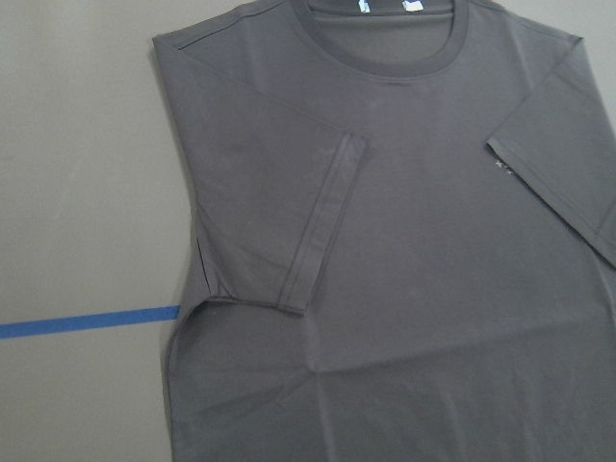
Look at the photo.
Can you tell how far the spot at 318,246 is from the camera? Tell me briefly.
I'd say 0.371 metres.
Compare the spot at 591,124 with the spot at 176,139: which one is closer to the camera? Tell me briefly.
That's the spot at 176,139.
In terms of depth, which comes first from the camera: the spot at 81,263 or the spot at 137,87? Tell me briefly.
Pretty sure it's the spot at 81,263.
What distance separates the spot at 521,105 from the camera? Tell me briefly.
0.464 metres.
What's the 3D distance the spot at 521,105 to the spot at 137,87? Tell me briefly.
They're about 0.376 metres apart.
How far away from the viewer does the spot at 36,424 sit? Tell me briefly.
0.294 metres from the camera.
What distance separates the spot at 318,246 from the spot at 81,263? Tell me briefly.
Straight line: 0.181 metres.
